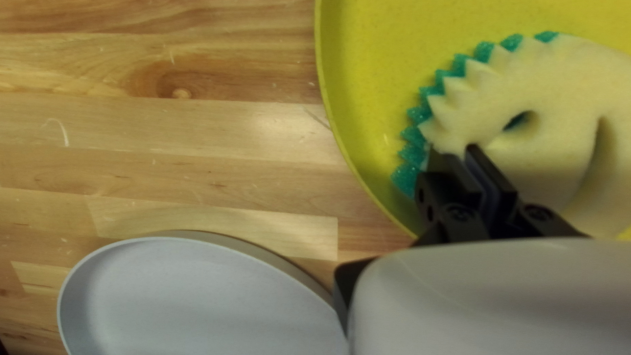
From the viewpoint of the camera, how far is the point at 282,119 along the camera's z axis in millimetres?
195

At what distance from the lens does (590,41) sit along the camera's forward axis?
0.454 feet

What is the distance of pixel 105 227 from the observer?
0.835 feet

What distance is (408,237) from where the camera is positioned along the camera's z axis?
8.47 inches

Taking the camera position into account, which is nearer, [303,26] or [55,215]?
[303,26]

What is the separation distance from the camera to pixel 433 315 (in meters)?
0.07

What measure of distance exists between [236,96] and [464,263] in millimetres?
154

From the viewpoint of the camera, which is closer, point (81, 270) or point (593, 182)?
point (593, 182)

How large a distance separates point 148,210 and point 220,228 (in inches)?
2.04

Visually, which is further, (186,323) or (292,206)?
(186,323)

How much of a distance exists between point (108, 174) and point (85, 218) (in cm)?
4.8

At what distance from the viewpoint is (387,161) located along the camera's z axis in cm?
18.6

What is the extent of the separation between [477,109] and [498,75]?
0.01 metres

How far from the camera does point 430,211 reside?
0.13m

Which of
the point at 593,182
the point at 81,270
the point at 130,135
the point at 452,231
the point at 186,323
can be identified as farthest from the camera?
the point at 186,323

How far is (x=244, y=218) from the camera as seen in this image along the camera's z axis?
0.754 ft

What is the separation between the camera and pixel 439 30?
6.32 inches

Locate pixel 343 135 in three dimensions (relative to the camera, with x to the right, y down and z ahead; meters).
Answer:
(0.015, -0.019, 0.169)

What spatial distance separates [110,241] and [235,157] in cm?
13.0

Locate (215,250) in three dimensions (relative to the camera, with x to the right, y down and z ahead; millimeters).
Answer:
(-68, 52, 241)

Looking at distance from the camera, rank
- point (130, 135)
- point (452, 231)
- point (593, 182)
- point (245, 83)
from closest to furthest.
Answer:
point (452, 231) < point (593, 182) < point (245, 83) < point (130, 135)

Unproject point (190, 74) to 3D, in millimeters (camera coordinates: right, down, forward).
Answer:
(-68, -56, 193)

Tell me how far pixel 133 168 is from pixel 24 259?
0.500 feet
